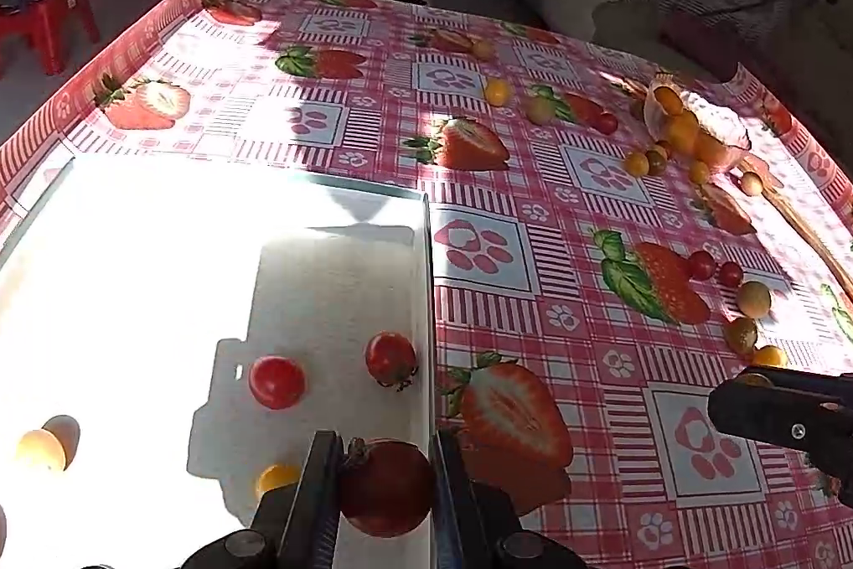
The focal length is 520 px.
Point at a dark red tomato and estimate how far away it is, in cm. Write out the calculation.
Pixel: (276, 381)
Endpoints: (248, 382), (305, 382)
Span in the image = 305 − 248 = 57 px
Physical span ≈ 2.3 cm
Distance = focal length × physical span ÷ span in the image = 520 × 2.3 ÷ 57 = 21.0 cm
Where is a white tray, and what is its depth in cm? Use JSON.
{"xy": [131, 302], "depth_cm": 23.1}
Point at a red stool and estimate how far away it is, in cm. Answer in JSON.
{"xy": [38, 22], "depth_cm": 137.0}
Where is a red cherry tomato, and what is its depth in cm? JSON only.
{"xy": [700, 264], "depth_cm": 31.2}
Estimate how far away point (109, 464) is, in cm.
17.8
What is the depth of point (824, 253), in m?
0.379
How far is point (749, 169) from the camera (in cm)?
45.9
